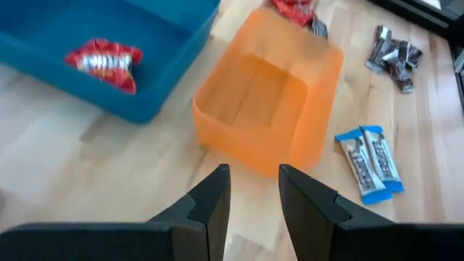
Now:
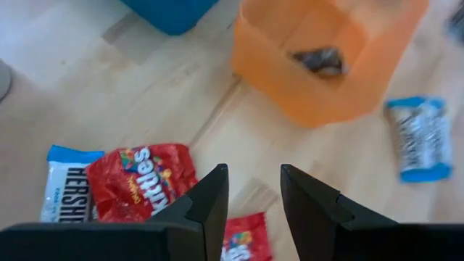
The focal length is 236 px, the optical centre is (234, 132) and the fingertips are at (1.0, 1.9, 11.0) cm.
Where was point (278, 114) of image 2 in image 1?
[247, 170]
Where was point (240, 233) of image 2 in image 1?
out of view
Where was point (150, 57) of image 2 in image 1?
[126, 147]
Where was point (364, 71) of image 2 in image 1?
[309, 119]
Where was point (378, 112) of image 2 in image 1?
[330, 147]
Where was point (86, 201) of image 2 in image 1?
out of view
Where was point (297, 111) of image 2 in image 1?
[261, 166]
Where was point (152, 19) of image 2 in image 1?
[123, 113]
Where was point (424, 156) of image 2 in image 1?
[376, 179]
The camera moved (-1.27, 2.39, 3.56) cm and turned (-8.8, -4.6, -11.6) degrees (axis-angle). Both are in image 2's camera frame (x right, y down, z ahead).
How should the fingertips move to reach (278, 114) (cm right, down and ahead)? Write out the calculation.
Same point in image 1: (247, 170)
Lens distortion: small
Without the rotation = (247, 170) rotated by (8.8, 4.6, 11.6) degrees = (261, 138)
Disparity in y = 138 - 114 = 24 px
Pixels from centre = 138 - 132 = 6 px
Depth = (focal length * move down - pixels from centre * move ahead) / disparity = (236 * 2.39 - 6 * 3.56) / 24 = (564.04 - 21.36) / 24 = 542.68 / 24 = 22.6 cm
Right of the camera = (x - centre x) * depth / focal length = (278 - 234) * 22.6 / 236 = 4.2 cm
Down from the camera = (y - centre y) * depth / focal length = (114 - 132) * 22.6 / 236 = -1.7 cm
Offset = (right, down, depth) - fingertips = (4.2, -1.7, 22.6) - (1.0, 1.9, 11.0) = (3.2, -3.6, 11.6) cm
Would the fingertips close on that exact spot? no
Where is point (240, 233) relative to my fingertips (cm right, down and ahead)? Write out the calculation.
Same point in image 1: out of view, so can't triangulate
Depth ≈ 18.1 cm
Right of the camera = (x - centre x) * depth / focal length = (240 - 234) * 18.1 / 236 = 0.5 cm
Down from the camera = (y - centre y) * depth / focal length = (233 - 132) * 18.1 / 236 = 7.7 cm
Offset = (right, down, depth) - fingertips = (0.5, 7.7, 18.1) - (1.0, 1.9, 11.0) = (-0.5, 5.8, 7.1) cm
Would the fingertips close on that exact spot? no
